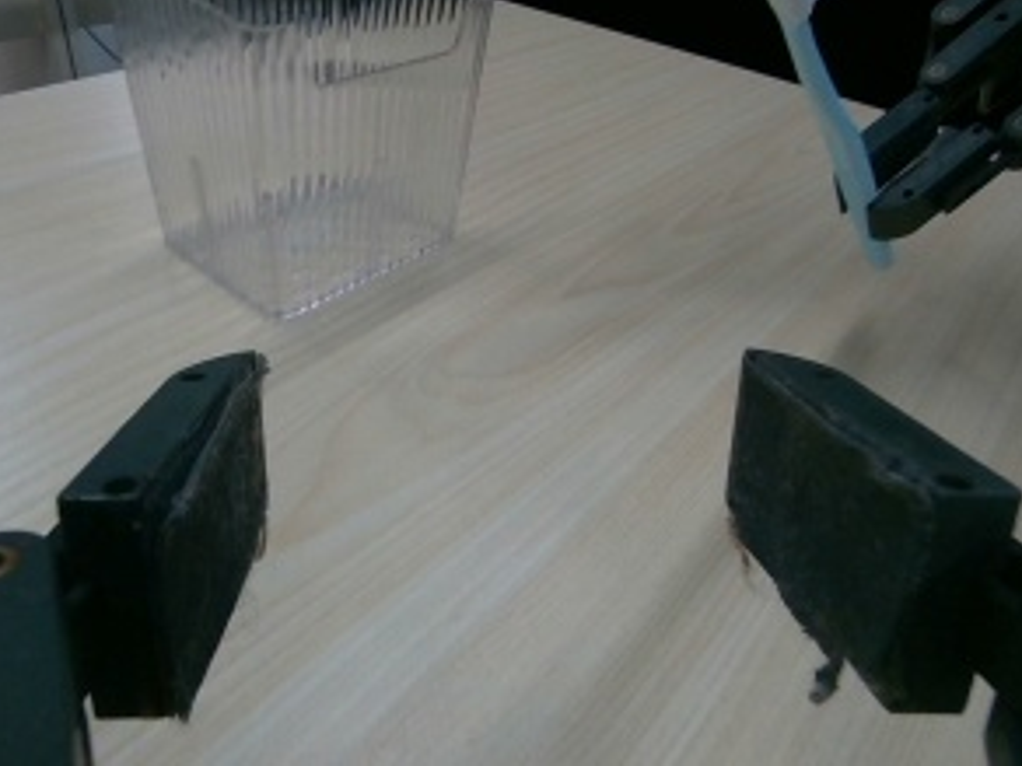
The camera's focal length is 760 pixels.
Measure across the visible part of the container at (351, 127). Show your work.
Real span ≈ 12.2 cm
Edges: (138, 122), (470, 122)
Span in the image = 470 − 138 = 332 px
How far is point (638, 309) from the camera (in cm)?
30.5
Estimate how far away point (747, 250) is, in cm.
35.0
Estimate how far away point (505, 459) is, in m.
0.232
